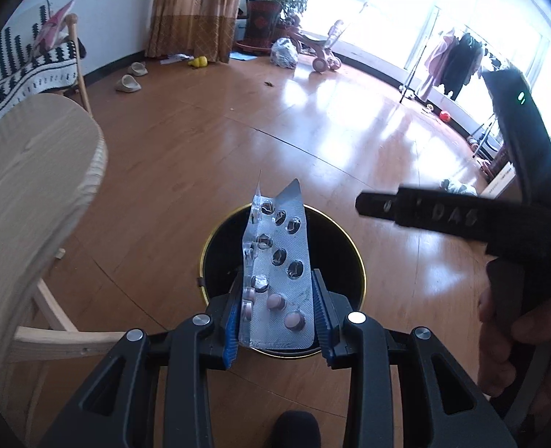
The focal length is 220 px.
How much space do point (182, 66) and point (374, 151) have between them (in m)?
1.499

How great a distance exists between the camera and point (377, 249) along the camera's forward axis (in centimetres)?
67.6

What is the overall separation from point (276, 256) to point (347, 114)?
4.507 feet

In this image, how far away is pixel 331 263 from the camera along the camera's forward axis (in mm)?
397

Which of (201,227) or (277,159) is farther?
(277,159)

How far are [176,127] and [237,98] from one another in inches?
16.06

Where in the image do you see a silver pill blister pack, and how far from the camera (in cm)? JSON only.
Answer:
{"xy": [277, 273], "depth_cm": 9.9}

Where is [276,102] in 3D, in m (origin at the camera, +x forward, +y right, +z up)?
(1.104, 0.004, 0.669)

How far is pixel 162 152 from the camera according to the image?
0.734 meters

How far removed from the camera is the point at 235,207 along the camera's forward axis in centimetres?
65.9

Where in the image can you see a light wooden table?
(28,189)

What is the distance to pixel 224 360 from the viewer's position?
62 millimetres

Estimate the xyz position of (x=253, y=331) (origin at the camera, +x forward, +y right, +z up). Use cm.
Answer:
(8.6, -0.9, -4.5)

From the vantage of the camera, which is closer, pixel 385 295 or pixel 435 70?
pixel 385 295

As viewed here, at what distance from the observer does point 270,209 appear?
0.403 ft

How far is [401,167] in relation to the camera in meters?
1.004

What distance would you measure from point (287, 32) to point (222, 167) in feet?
6.223

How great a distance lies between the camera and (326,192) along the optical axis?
2.530 feet
